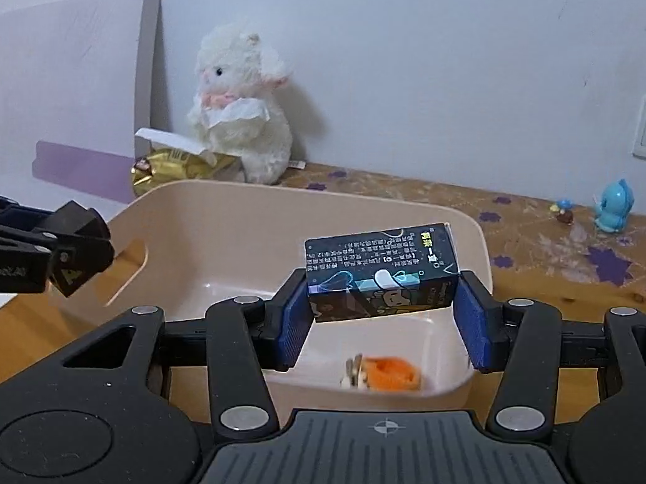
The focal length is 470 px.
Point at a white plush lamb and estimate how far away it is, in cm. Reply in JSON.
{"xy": [237, 115], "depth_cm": 61.7}
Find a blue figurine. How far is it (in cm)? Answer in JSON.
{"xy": [612, 211], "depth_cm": 57.1}
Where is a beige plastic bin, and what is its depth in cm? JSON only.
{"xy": [216, 239], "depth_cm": 43.7}
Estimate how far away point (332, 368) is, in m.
0.371
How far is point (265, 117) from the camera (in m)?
0.638
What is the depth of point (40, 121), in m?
0.815
